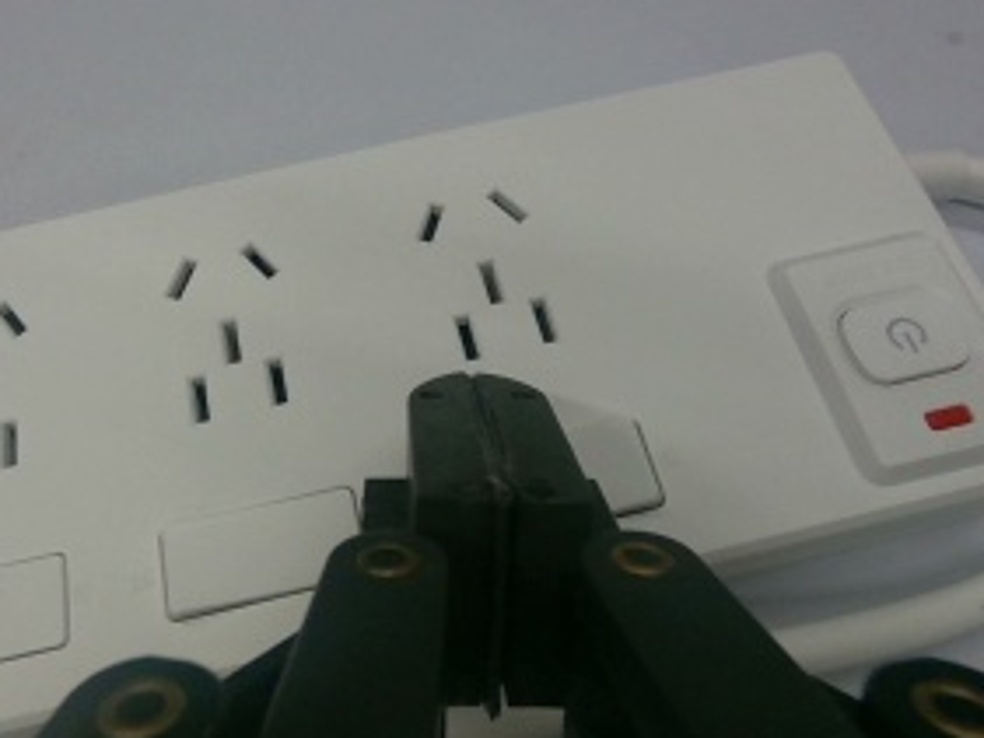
Prompt: Suppose the power strip is pushed on its right side, camera view. Does it slide toward the power button at (905,334)?
Response: no

Prompt: After releasing the power strip, which way in the camera image should the wrist move to get to the power button at (905,334), right or left?
Response: right

